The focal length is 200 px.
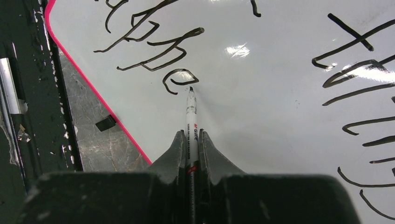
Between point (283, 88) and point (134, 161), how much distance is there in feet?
0.725

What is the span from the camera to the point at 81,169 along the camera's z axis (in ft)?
0.900

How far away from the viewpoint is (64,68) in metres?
0.258

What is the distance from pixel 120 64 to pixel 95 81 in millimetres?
49

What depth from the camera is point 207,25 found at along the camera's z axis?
164mm

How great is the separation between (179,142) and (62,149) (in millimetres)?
230

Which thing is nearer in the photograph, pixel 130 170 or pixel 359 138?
pixel 359 138

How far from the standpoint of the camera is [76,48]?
0.746 ft

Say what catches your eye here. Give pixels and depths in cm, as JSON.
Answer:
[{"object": "white marker", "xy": [190, 121], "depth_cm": 15.0}]

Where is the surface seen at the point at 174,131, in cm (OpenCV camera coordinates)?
(-2.5, 2.1, 22.5)

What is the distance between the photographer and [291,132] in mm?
176

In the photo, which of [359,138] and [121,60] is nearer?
[359,138]

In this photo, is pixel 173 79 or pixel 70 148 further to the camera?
pixel 70 148

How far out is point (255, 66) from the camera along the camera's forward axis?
16.4 centimetres

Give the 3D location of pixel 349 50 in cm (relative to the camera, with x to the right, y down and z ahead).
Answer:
(10.5, -4.2, 13.6)

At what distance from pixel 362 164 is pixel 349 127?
0.120 ft

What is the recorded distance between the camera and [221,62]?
0.173m

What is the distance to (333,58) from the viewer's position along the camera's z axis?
0.465 ft
